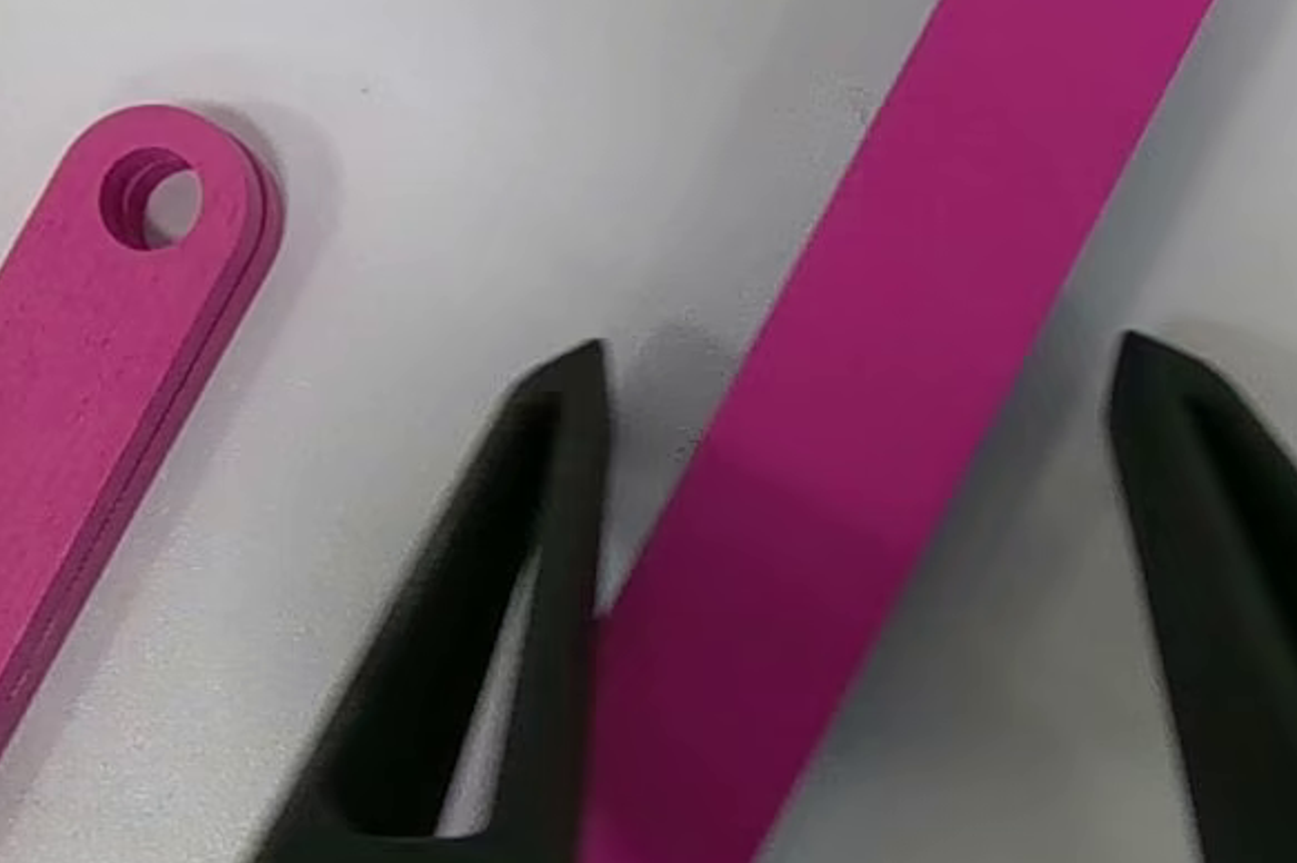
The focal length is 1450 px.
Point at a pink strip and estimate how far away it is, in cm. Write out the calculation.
Pixel: (882, 363)
Endpoints: (764, 329), (978, 444)
Apparent size = sqrt((978 - 764)**2 + (444 - 329)**2) = 243 px
True size ~ 1.9 cm
Distance = focal length * true size / apparent size = 1450 * 1.9 / 243 = 11.3 cm
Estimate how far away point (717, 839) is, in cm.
11.4
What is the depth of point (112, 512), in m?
0.126
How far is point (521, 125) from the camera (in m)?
0.132
